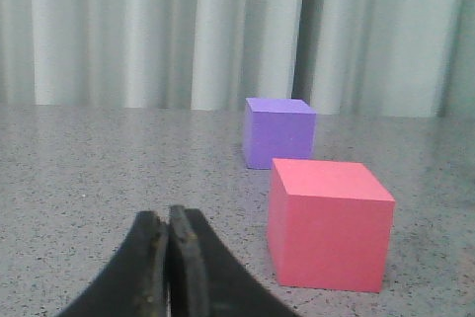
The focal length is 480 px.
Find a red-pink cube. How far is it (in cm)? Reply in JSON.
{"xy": [331, 210], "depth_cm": 27.9}
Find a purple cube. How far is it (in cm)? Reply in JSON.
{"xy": [278, 126], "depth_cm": 47.1}
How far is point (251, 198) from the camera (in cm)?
41.8
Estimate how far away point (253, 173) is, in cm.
47.4
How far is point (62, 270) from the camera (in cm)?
30.6
